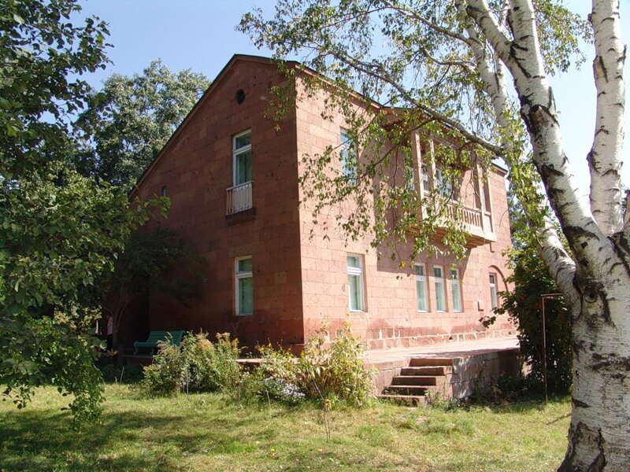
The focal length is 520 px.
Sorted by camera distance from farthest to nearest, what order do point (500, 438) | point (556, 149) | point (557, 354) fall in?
point (557, 354)
point (500, 438)
point (556, 149)

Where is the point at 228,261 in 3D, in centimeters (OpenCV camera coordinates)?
(-227, 67, 1360)

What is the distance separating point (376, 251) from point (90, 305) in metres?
7.49

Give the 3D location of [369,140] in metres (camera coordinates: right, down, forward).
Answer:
(0.92, -1.61, 8.66)

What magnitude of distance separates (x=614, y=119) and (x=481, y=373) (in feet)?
22.0

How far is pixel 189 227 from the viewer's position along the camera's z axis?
14.9 meters

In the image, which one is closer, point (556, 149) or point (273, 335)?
point (556, 149)

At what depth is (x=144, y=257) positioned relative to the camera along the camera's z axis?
13.2m

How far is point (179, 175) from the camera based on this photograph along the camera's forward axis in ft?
51.6

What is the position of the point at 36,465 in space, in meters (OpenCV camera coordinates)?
(-2.86, 2.36, 5.29)

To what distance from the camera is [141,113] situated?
2362 cm

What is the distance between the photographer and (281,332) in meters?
11.9

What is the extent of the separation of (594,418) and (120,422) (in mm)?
5991

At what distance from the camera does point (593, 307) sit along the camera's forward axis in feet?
14.5

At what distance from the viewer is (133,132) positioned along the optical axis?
2252 cm

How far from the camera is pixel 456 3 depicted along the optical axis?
7324 millimetres

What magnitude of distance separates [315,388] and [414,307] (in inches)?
297

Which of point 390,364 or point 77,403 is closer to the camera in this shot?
point 77,403

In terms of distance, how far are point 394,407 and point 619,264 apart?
4794 millimetres

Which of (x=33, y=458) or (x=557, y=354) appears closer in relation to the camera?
(x=33, y=458)

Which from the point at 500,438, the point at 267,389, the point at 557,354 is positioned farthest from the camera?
the point at 557,354

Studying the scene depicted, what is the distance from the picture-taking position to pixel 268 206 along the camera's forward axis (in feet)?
42.0

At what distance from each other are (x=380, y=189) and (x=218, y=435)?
4570mm
